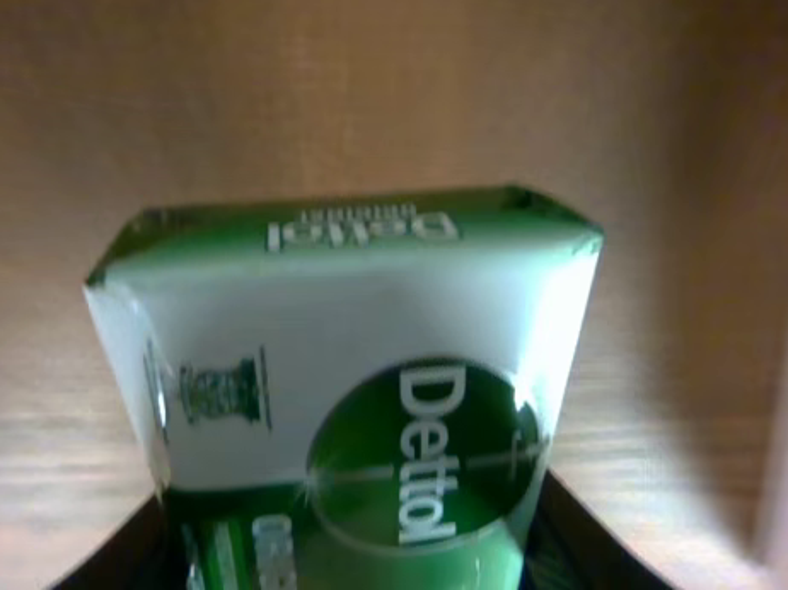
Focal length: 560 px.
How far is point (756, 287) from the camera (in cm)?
15.6
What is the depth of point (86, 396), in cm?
17.6
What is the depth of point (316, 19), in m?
0.132
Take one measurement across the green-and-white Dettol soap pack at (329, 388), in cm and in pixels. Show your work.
Real size ≈ 5.1 cm
Edges: (121, 388), (563, 388)
Size in pixels = 563 − 121 = 442 px
